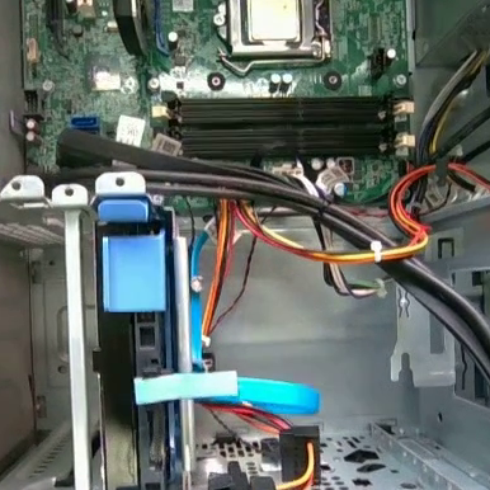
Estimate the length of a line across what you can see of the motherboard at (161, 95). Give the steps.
Real span ≈ 24.2 cm
Endpoints: (26, 95), (406, 95)
Apparent span = 406 − 26 = 380 px
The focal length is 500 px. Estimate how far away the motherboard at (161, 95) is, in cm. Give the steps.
Depth = focal length × real span / apparent span = 500 × 24.2 / 380 = 31.8 cm
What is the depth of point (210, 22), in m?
0.319
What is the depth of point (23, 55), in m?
0.313
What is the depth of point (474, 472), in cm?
25.8
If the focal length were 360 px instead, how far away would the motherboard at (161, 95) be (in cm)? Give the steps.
Depth = focal length × real span / apparent span = 360 × 24.2 / 380 = 22.9 cm
